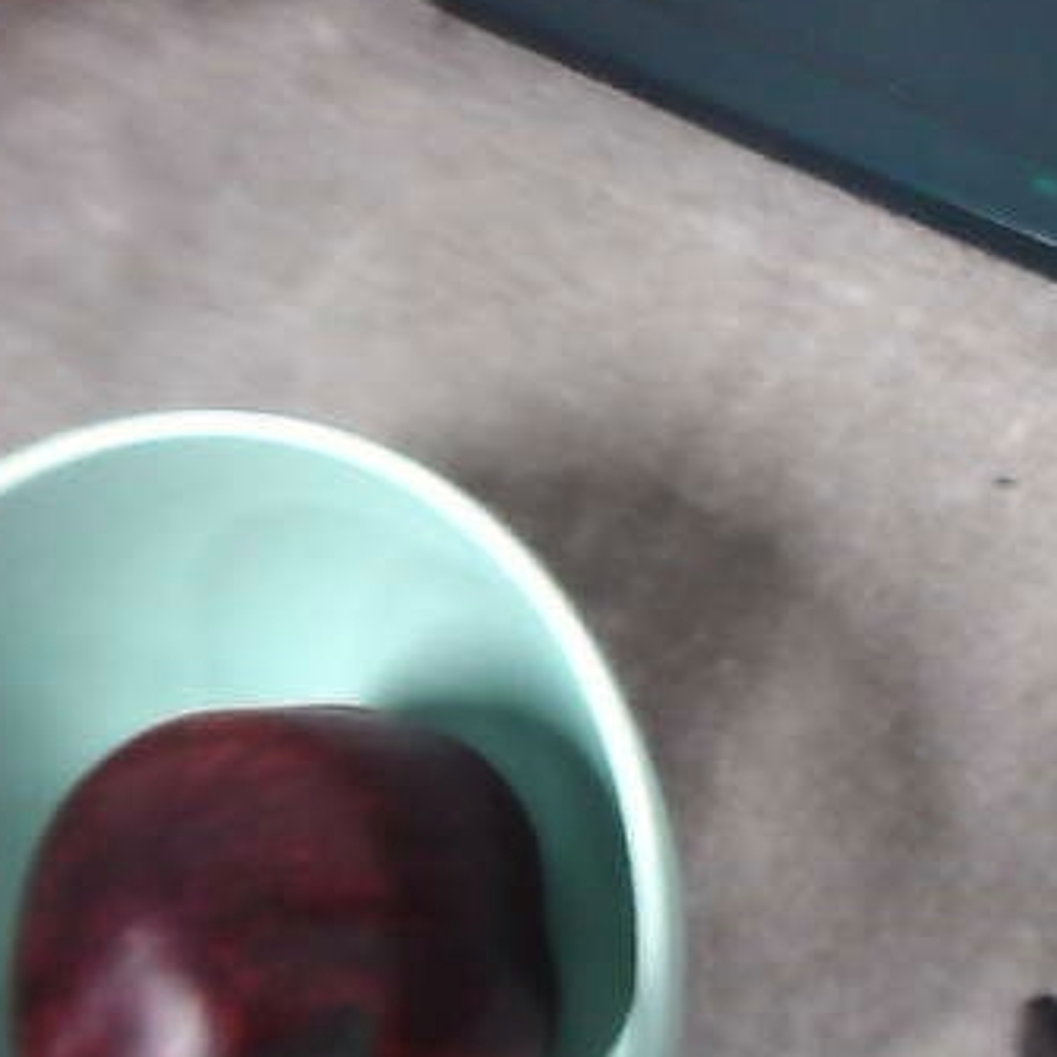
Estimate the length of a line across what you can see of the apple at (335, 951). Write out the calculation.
Physical size ~ 6.1 cm
Edge pixels: (23, 909), (555, 981)
Apparent size = sqrt((555 - 23)**2 + (981 - 909)**2) = 537 px
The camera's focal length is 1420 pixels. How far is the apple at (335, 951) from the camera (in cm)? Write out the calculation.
Distance from the camera = focal length * physical size / apparent size = 1420 * 6.1 / 537 = 16.1 cm
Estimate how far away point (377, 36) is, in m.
0.230
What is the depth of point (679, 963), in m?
0.138
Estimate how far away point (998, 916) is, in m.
0.182
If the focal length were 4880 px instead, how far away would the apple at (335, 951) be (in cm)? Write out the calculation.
Distance from the camera = focal length * physical size / apparent size = 4880 * 6.1 / 537 = 55.4 cm
